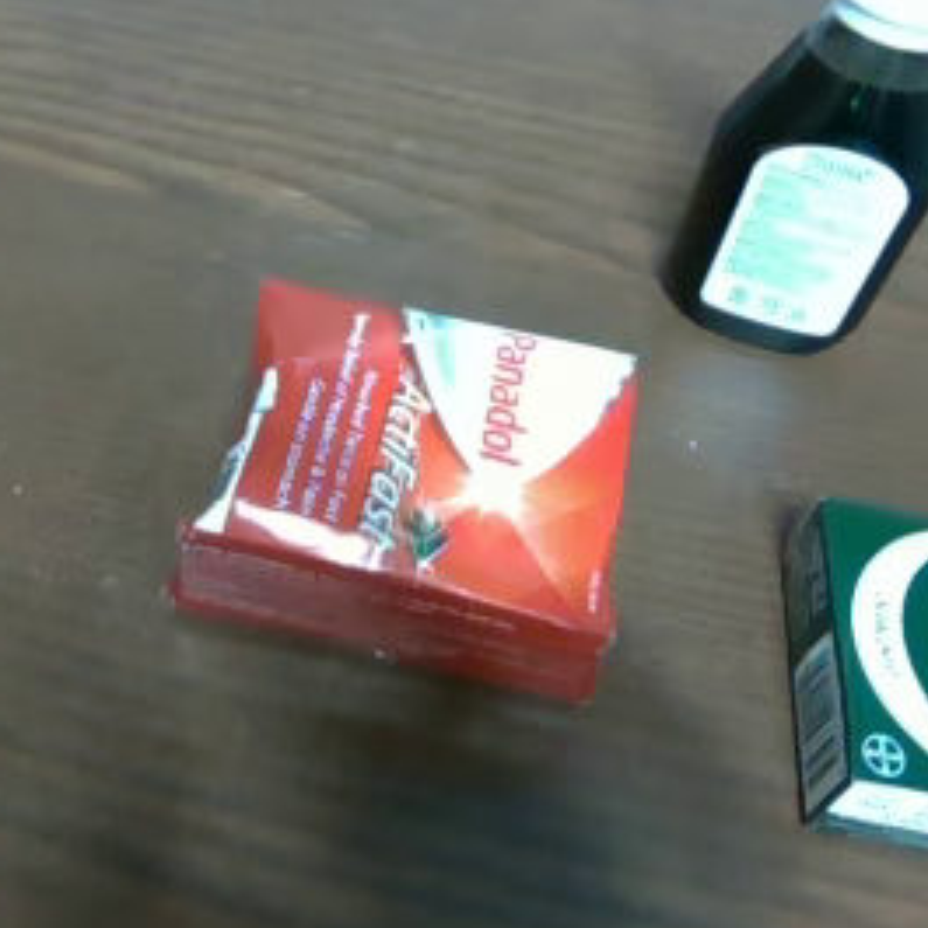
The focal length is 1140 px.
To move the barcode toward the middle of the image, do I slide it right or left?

left

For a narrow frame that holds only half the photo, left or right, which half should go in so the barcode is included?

right

